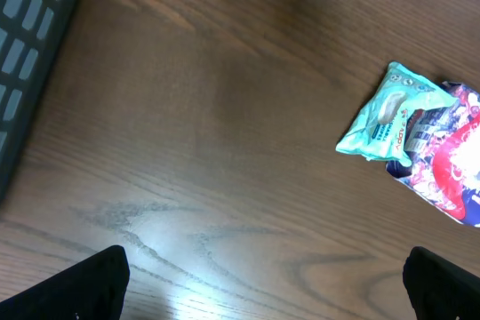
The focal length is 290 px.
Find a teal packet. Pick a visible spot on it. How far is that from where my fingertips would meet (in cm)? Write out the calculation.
Where the fingertips would meet: at (262, 263), depth ~ 9.5 cm
Teal packet: at (407, 93), depth ~ 30.7 cm
Ahead = object depth - fingertip depth = 30.7 - 9.5 = 21.2 cm
Right of the fingertips ~ 15.2 cm
Down from the fingertips ~ -10.5 cm
Straight-line distance = sqrt(ahead**2 + right**2 + down**2) = sqrt(21.2**2 + 15.2**2 + (-10.5)**2) = 28.1 cm
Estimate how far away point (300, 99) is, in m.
0.335
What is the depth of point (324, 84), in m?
0.340
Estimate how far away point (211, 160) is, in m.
0.319
